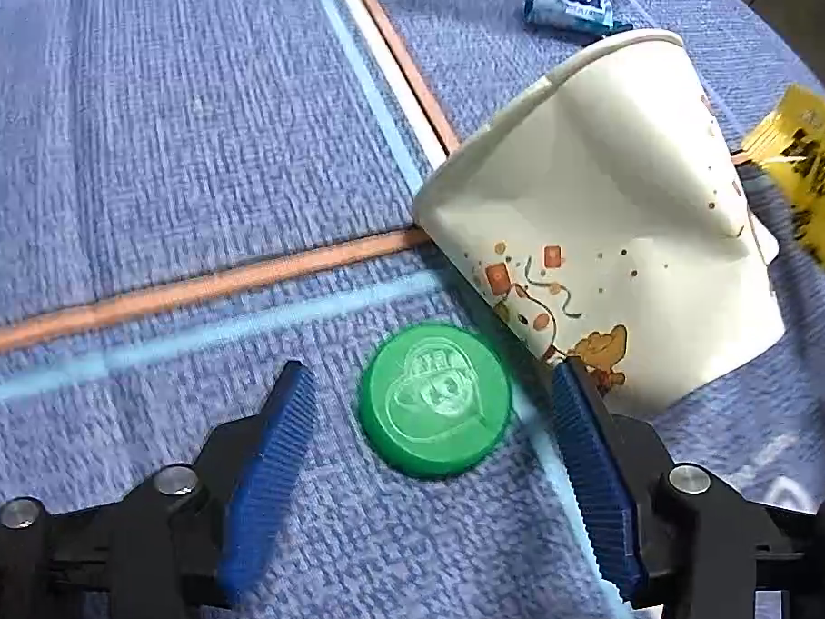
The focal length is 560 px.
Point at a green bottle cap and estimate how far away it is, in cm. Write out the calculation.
Location: (434, 412)
Opposite edges: (387, 337), (482, 461)
Apparent span = √((482 − 387)² + (461 − 337)²) = 156 px
Physical span ≈ 3.7 cm
Depth = focal length × physical span / apparent span = 560 × 3.7 / 156 = 13.3 cm
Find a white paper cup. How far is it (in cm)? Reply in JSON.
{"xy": [614, 248], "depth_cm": 12.3}
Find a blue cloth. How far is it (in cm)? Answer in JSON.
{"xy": [87, 139], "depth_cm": 14.7}
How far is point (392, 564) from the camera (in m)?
0.110
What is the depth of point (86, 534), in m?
0.064
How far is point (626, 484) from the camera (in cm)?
7.7
